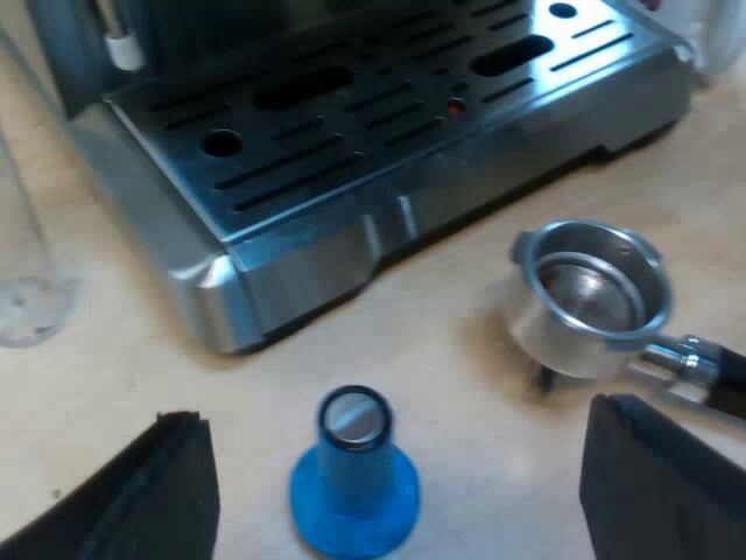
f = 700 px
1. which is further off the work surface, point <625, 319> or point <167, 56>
point <167, 56>
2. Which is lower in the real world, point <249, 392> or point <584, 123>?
point <249, 392>
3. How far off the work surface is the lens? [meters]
0.269 m
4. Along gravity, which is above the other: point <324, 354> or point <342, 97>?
point <342, 97>
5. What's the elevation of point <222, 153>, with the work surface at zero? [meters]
0.053 m
